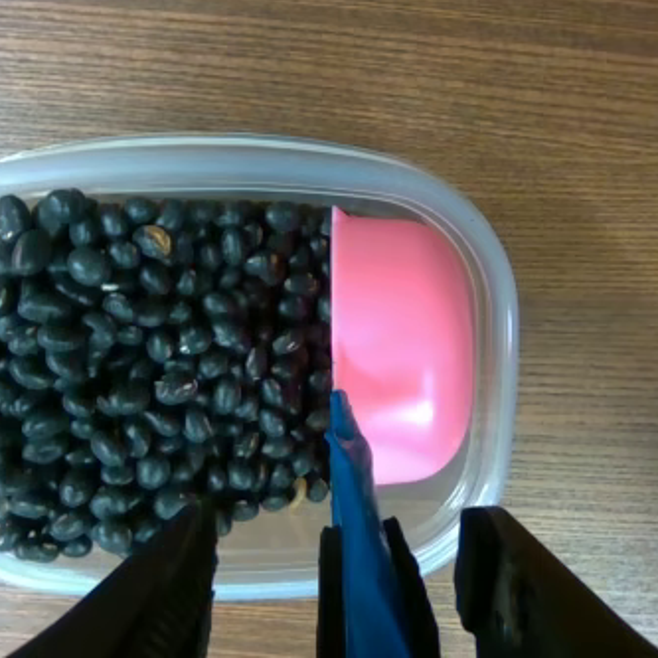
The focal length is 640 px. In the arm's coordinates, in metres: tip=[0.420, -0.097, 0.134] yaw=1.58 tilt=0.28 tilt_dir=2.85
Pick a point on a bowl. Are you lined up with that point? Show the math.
Bowl: pixel (255, 166)
Going straight down, the gripper lands at: (320, 361)
Gap right in the image ~ -0.017 m
Gap up in the image ~ 0.057 m
Image right, in the arm's axes = (cos(yaw), sin(yaw)) = (cos(1.58), sin(1.58)) = (-0.009, 1.000)
Image up, in the arm's axes = (-sin(yaw), cos(yaw)) = (-1.000, -0.009)
Move = gap right * image right + gap up * image up = -0.017 * (-0.009, 1.000) + 0.057 * (-1.000, -0.009) = (-0.057, -0.018) m
New position = tip + move = (0.420, -0.097) + (-0.057, -0.018) = (0.363, -0.115) m
Length of the move = sqrt((-0.057)**2 + (-0.018)**2) = 0.060 m
Lined up (within 0.02 m)? 0.060 >= 0.02, so no
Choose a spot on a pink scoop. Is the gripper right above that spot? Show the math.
Pink scoop: pixel (400, 275)
Going straight down, the gripper lands at: (320, 361)
Gap right in the image ~ 0.017 m
Gap up in the image ~ 0.032 m
Image right, in the arm's axes = (cos(yaw), sin(yaw)) = (cos(1.58), sin(1.58)) = (-0.009, 1.000)
Image up, in the arm's axes = (-sin(yaw), cos(yaw)) = (-1.000, -0.009)
Move = gap right * image right + gap up * image up = 0.017 * (-0.009, 1.000) + 0.032 * (-1.000, -0.009) = (-0.032, 0.017) m
New position = tip + move = (0.420, -0.097) + (-0.032, 0.017) = (0.388, -0.080) m
Length of the move = sqrt((-0.032)**2 + 0.017**2) = 0.036 m
Lined up (within 0.02 m)? 0.036 >= 0.02, so no
